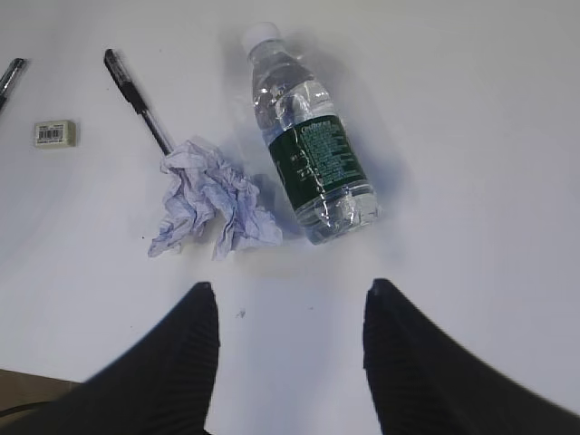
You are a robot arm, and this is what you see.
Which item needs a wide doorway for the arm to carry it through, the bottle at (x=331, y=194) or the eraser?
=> the bottle
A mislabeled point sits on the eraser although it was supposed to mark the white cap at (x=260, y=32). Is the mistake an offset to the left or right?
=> left
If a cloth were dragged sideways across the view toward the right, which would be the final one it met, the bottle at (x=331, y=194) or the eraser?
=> the bottle
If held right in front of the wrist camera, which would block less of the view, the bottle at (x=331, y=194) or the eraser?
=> the eraser
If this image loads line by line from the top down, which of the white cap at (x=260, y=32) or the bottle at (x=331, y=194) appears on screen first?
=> the white cap
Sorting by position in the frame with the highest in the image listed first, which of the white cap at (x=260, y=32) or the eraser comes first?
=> the white cap
